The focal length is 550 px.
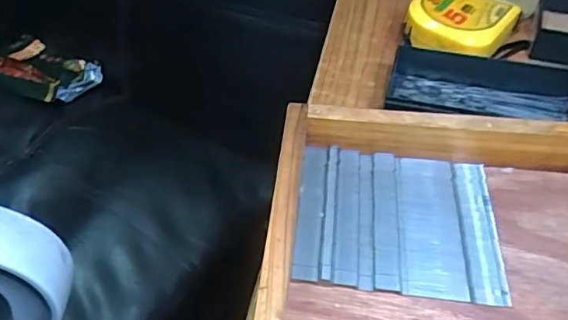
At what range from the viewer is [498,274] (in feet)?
0.923

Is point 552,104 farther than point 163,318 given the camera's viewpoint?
No

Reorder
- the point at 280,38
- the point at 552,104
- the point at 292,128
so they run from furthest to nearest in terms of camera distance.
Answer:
the point at 280,38
the point at 552,104
the point at 292,128

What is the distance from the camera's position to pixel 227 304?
2.242 feet

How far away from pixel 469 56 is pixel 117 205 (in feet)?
1.797

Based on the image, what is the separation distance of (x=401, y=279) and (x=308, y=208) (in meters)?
0.062

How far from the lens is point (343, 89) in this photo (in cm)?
39.7

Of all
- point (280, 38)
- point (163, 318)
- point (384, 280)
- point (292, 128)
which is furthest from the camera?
point (280, 38)

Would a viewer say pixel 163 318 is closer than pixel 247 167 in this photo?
Yes

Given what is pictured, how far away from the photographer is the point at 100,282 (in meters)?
0.703

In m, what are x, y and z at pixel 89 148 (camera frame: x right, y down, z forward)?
(-0.305, -0.018, 0.833)

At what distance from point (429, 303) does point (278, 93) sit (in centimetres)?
68.3

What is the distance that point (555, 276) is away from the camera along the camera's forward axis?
281mm

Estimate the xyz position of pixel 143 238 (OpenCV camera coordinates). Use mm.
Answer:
(-194, 108, 739)

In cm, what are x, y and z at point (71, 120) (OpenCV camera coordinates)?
(-35.6, -6.6, 88.7)

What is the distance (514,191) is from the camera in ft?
1.061

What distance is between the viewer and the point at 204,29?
0.904 meters

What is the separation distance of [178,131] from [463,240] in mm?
670

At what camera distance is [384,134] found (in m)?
0.326

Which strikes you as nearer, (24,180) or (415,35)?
(415,35)

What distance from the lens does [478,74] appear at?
38.4cm

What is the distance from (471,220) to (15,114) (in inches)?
32.67

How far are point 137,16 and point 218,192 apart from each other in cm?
40.5
